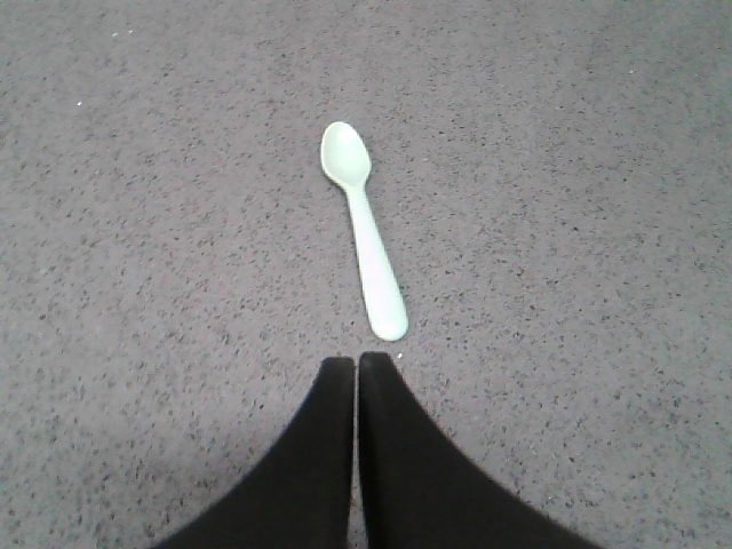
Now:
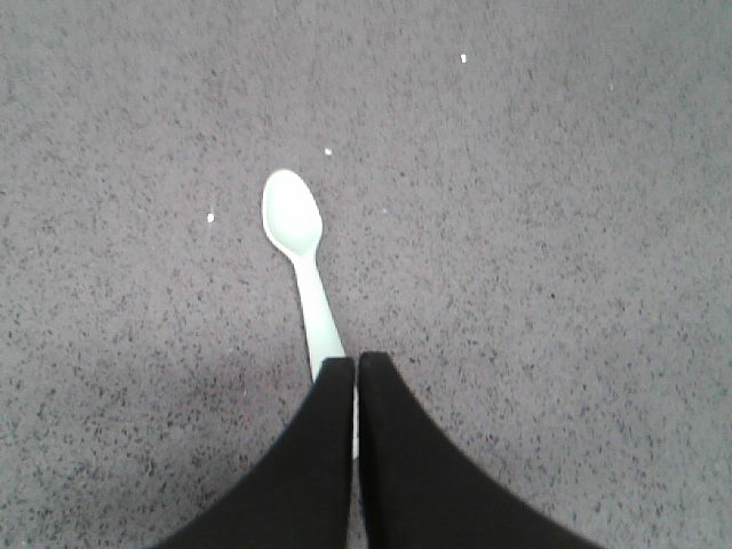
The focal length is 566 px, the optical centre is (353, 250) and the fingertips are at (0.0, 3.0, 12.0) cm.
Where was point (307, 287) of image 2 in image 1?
[357, 212]
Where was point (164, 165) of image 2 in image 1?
[241, 120]
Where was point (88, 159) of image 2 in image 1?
[182, 113]
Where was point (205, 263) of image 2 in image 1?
[272, 192]
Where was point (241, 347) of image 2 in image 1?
[301, 254]
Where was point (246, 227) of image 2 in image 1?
[307, 167]
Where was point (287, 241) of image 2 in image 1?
[341, 175]
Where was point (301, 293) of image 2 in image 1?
[352, 217]
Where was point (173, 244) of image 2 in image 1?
[247, 177]
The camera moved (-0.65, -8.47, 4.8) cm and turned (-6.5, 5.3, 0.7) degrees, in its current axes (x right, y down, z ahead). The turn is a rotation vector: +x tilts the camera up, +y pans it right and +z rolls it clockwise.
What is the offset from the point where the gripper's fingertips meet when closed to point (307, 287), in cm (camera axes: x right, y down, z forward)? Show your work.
Match in image 1: (357, 212)
Lens distortion: small
Corrected for the turn = (357, 212) rotated by (6.5, -5.3, -0.7) degrees = (303, 147)
Disparity in y = 147 − 287 = -140 px
Pixels from centre = 147 − 250 = -103 px
Depth = (focal length × move down − pixels from centre × move ahead) ÷ disparity = (566 × (-8.47) − (-103) × 4.8) ÷ (-140) = (-4794.02 − (-494.4)) ÷ (-140) = -4299.62 ÷ (-140) = 30.7 cm
Right of the camera = (x − centre x) × depth ÷ focal length = (307 − 353) × 30.7 ÷ 566 = -2.5 cm
Down from the camera = (y − centre y) × depth ÷ focal length = (287 − 250) × 30.7 ÷ 566 = 2.0 cm
From the fingertips = (right, down, depth) − fingertips = (-2.5, 2.0, 30.7) − (0.0, 3.0, 12.0) = (-2.5, -1.0, 18.7) cm
Between the fingers? no
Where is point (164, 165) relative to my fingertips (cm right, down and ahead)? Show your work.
Match in image 1: (241, 120)
Lens distortion: small
Corrected for the turn = (241, 120) rotated by (6.5, -5.3, -0.7) degrees = (178, 48)
Disparity in y = 48 − 165 = -117 px
Pixels from centre = 48 − 250 = -202 px
Depth = (focal length × move down − pixels from centre × move ahead) ÷ disparity = (566 × (-8.47) − (-202) × 4.8) ÷ (-117) = (-4794.02 − (-969.6)) ÷ (-117) = -3824.42 ÷ (-117) = 32.7 cm
Right of the camera = (x − centre x) × depth ÷ focal length = (164 − 353) × 32.7 ÷ 566 = -10.9 cm
Down from the camera = (y − centre y) × depth ÷ focal length = (165 − 250) × 32.7 ÷ 566 = -4.9 cm
From the fingertips = (right, down, depth) − fingertips = (-10.9, -4.9, 32.7) − (0.0, 3.0, 12.0) = (-10.9, -7.9, 20.7) cm
Between the fingers? no
